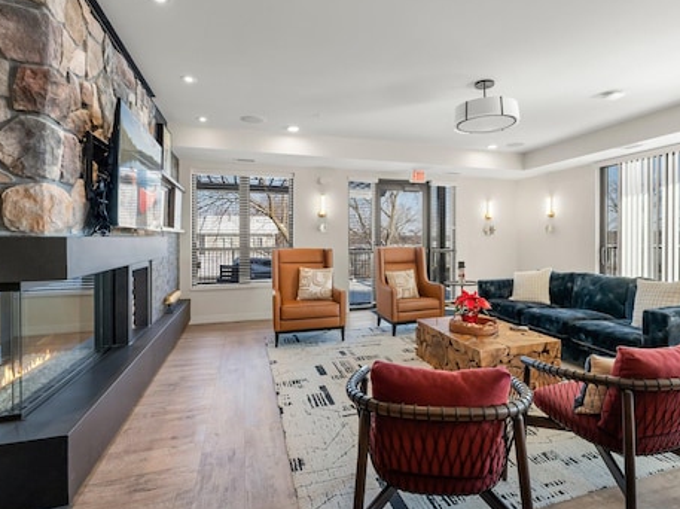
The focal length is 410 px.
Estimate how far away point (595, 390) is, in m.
1.85
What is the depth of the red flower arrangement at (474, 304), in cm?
345.5
